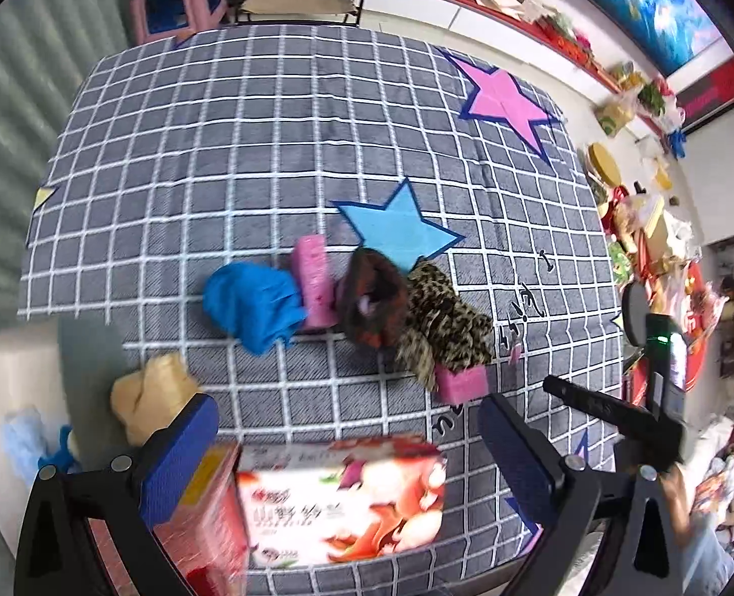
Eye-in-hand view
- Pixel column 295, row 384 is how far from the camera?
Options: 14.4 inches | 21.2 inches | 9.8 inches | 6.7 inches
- 9.8 inches
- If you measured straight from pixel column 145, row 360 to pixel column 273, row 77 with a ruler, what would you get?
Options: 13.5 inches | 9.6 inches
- 13.5 inches
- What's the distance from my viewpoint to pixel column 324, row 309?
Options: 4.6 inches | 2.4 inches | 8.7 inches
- 8.7 inches
